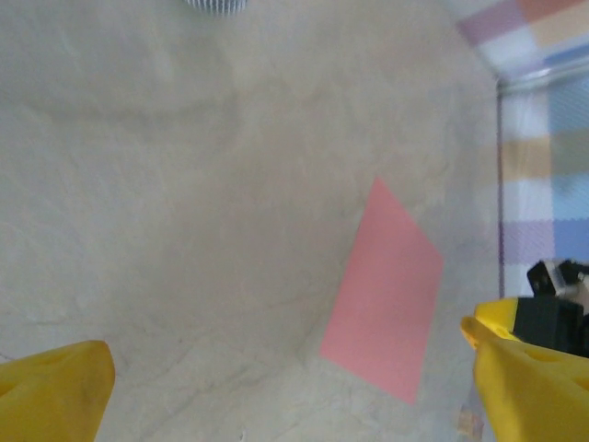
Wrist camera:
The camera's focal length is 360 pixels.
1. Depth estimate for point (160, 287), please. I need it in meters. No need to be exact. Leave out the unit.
0.22
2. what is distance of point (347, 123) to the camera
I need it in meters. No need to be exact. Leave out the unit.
0.36
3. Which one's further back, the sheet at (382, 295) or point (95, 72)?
sheet at (382, 295)
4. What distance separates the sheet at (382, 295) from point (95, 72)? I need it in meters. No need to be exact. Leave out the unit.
0.33
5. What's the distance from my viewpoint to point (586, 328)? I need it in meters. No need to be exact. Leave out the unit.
0.32
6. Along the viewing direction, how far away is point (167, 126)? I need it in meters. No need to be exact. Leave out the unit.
0.23
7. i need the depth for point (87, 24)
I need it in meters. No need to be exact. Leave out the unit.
0.20
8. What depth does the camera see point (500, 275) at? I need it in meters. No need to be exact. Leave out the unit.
0.69
